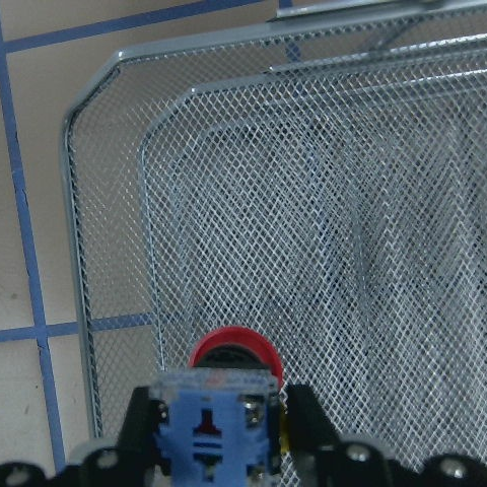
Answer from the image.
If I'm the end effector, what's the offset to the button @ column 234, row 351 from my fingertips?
1 cm to the right; 1 cm up; 3 cm forward

